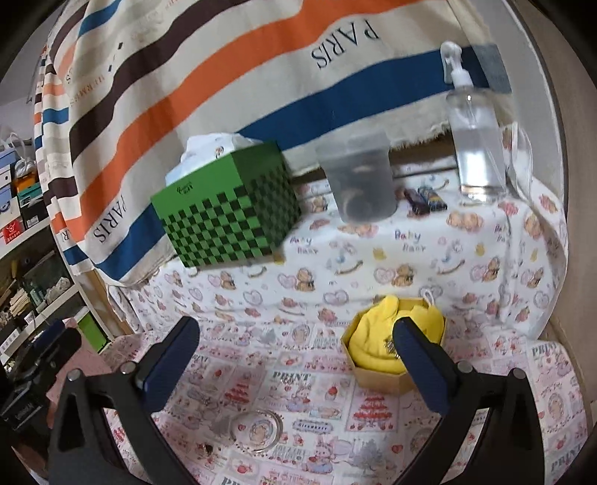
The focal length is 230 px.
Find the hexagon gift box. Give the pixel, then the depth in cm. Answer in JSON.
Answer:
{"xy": [377, 381], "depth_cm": 19.4}

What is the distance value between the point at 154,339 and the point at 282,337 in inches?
13.14

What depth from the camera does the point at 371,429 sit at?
0.165 meters

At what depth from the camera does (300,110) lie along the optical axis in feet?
0.932

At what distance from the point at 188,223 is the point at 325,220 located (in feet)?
0.624

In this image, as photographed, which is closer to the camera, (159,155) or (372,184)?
(372,184)

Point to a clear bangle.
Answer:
(256,430)

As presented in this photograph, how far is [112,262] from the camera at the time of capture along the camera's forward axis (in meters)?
0.390

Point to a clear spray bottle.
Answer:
(476, 138)

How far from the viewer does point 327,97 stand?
0.270 m

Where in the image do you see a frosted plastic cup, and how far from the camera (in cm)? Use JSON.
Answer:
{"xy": [360, 183], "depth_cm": 24.4}

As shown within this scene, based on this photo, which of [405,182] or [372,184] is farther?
[405,182]

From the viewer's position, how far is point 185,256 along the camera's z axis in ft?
1.083

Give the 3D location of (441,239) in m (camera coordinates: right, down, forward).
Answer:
(0.161, -0.014, 0.218)

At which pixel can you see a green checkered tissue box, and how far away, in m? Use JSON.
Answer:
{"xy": [228, 216], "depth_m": 0.264}

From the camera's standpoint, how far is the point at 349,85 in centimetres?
23.9

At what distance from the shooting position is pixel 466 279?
22.8 cm

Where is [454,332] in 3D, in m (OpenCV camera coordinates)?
(0.203, 0.104, 0.230)

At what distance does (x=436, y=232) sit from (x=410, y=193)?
8.6 cm

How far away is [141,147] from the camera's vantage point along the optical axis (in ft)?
0.970

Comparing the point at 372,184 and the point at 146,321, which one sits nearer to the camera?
the point at 372,184

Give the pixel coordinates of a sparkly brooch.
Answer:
(390,345)

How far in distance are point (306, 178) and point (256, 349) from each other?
28.4 cm
